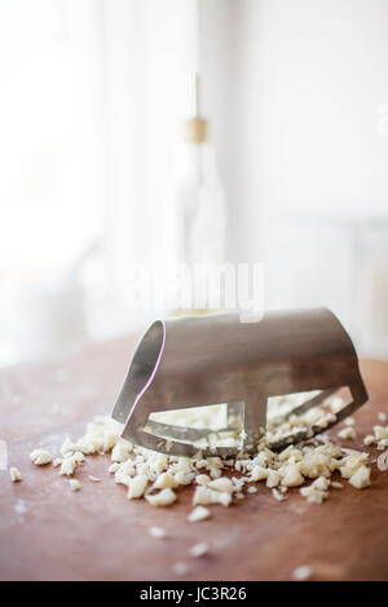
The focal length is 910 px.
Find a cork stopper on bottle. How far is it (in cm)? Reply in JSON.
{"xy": [195, 122], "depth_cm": 92.8}
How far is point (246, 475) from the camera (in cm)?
74.2
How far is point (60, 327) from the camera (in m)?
1.249
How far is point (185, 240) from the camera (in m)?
0.979
